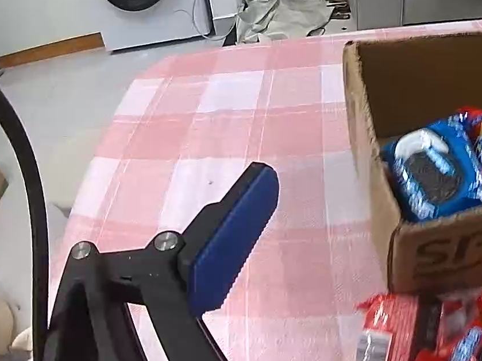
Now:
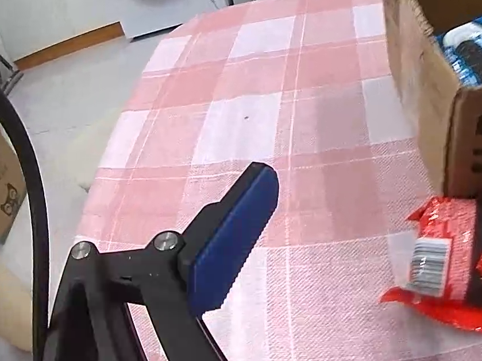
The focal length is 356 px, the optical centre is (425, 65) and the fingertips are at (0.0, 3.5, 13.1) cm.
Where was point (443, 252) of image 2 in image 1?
[385, 344]
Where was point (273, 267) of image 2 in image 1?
[234, 336]
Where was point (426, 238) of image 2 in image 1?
[370, 330]
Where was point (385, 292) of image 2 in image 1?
out of view
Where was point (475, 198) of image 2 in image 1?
[419, 295]
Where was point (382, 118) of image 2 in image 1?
[340, 197]
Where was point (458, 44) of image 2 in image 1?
[409, 156]
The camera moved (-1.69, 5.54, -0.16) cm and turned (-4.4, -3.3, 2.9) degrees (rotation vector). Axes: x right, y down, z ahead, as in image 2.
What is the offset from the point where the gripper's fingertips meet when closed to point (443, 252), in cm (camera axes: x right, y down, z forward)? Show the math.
Same point in image 1: (385, 344)
Lens distortion: too large to triangulate
Depth ≈ 18.2 cm
Right of the camera ≈ 1.1 cm
Down from the camera ≈ 10.7 cm
Offset = (right, down, depth) - fingertips = (1.1, 10.7, 18.2) - (0.0, 3.5, 13.1) = (1.1, 7.2, 5.1) cm
Between the fingers? no
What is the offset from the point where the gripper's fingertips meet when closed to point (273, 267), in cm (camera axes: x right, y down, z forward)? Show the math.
Same point in image 1: (234, 336)
Lens distortion: too large to triangulate
Depth ≈ 21.2 cm
Right of the camera ≈ -11.1 cm
Down from the camera ≈ 14.9 cm
Offset = (right, down, depth) - fingertips = (-11.1, 14.9, 21.2) - (0.0, 3.5, 13.1) = (-11.1, 11.4, 8.1) cm
Between the fingers? no
